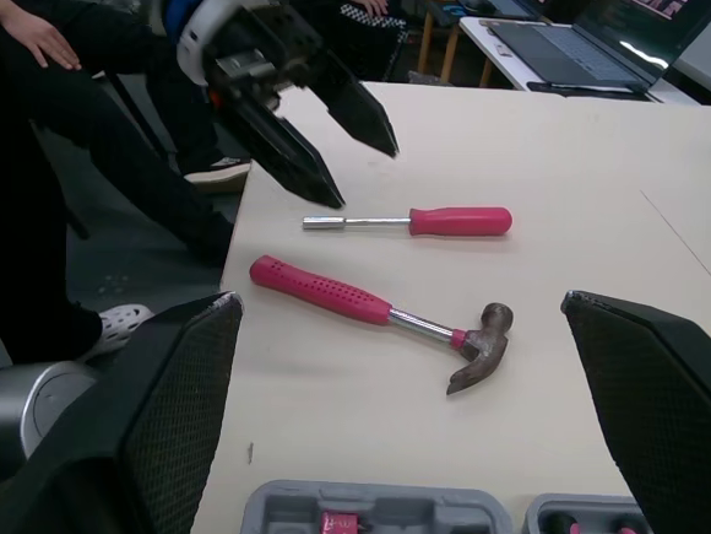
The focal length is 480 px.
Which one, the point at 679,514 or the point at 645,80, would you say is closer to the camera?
the point at 679,514

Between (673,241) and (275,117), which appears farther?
(673,241)

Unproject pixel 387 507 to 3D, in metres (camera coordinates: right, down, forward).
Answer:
(0.015, 0.112, 0.222)

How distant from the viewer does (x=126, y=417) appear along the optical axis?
6.0 cm

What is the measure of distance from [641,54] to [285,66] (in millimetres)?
920

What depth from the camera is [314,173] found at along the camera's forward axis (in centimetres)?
24.2

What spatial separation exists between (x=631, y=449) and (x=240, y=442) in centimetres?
21.9

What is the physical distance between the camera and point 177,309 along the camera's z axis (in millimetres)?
85

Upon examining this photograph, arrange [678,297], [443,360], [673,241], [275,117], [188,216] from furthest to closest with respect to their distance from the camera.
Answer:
[188,216] > [673,241] > [678,297] > [443,360] > [275,117]

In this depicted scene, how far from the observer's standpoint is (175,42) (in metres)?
0.27

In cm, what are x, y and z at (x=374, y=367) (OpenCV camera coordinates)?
(1.2, 6.2, 29.7)

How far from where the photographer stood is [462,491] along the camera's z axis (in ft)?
0.72

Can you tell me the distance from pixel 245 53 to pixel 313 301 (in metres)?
0.16

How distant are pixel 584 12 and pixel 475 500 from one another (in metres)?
1.18

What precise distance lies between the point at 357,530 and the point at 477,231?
0.25 m

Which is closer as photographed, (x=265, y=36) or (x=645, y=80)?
(x=265, y=36)

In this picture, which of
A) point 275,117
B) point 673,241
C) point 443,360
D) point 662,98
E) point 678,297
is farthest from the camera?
point 662,98

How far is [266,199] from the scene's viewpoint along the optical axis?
42.8 centimetres

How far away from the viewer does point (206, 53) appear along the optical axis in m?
0.26

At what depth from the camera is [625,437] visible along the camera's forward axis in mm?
79

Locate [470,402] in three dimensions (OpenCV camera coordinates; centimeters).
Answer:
(6.8, 8.0, 28.0)

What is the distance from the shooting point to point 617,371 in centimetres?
8.2
